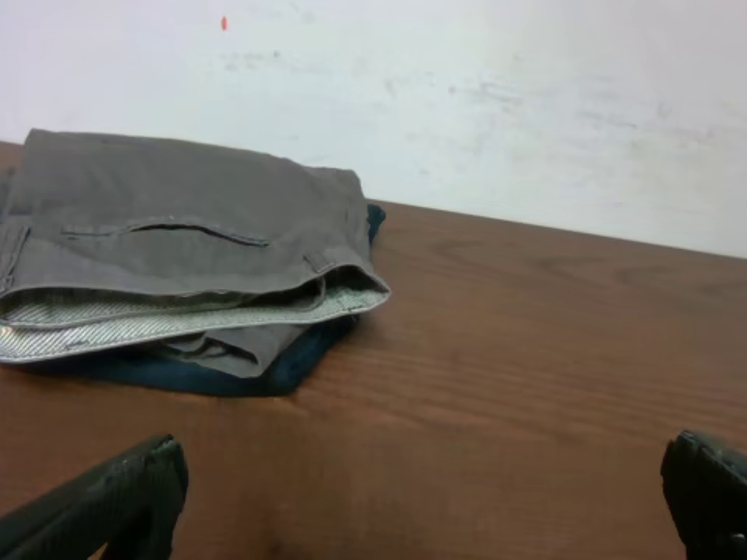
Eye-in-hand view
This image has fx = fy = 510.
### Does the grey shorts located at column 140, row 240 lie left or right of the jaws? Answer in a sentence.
To center on the grey shorts located at column 140, row 240, the arm must translate left.

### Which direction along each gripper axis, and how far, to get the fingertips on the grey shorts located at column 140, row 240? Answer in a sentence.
The hand-frame displacement from the fingertips to the grey shorts located at column 140, row 240 is 17.9 centimetres left, 4.3 centimetres down and 22.2 centimetres forward.

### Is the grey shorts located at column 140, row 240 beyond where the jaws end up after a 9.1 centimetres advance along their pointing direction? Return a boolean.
True

